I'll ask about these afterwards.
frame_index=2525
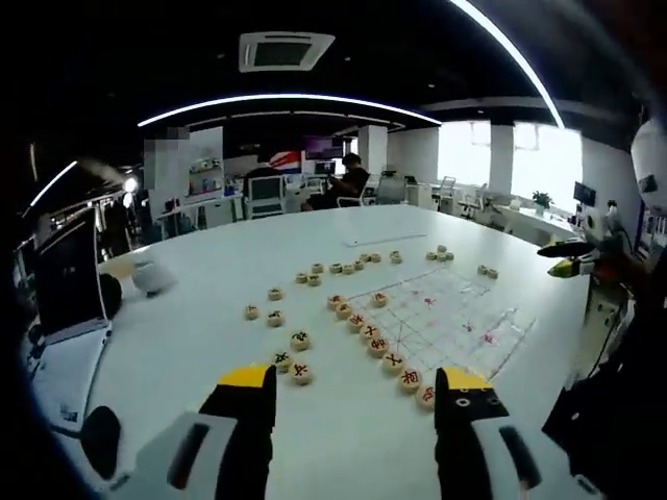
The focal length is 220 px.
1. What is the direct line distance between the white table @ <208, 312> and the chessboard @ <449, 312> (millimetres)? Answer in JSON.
{"estimate_mm": 403}
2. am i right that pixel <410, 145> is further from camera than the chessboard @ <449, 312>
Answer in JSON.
{"estimate": true}
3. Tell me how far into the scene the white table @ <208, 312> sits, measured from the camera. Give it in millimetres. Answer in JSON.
{"estimate_mm": 318}
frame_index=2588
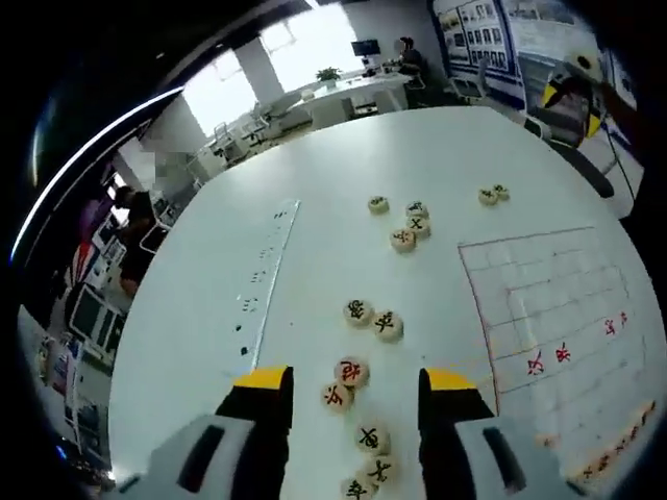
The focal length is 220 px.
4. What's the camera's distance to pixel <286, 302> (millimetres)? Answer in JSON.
{"estimate_mm": 244}
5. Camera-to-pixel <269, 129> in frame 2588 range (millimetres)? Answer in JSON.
{"estimate_mm": 3422}
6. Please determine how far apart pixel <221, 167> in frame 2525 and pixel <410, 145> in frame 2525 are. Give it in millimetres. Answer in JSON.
{"estimate_mm": 5004}
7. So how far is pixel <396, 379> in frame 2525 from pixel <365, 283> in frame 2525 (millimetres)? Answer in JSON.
{"estimate_mm": 223}
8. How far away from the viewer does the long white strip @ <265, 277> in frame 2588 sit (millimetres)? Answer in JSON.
{"estimate_mm": 278}
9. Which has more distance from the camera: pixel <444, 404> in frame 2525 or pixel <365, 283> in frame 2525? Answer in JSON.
{"estimate": "pixel <365, 283> in frame 2525"}
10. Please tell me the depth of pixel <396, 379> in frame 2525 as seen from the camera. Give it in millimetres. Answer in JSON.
{"estimate_mm": 219}
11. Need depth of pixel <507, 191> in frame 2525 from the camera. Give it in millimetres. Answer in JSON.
{"estimate_mm": 3567}
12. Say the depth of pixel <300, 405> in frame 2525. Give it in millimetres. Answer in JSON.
{"estimate_mm": 187}
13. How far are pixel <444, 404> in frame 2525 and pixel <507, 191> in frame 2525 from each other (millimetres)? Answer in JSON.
{"estimate_mm": 5130}
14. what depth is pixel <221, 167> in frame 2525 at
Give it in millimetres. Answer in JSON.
{"estimate_mm": 2991}
